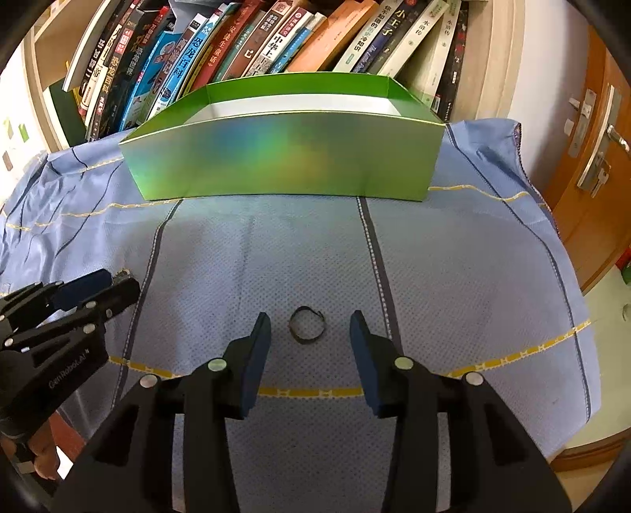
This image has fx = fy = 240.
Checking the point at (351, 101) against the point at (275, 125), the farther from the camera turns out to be the point at (351, 101).
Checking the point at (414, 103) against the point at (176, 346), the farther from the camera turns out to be the point at (414, 103).
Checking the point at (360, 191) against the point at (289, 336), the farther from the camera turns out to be the point at (360, 191).
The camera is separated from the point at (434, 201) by 7.5 in.
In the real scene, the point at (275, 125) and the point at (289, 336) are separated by 5.3 in, point to point.
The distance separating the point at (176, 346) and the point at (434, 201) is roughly 8.9 in.
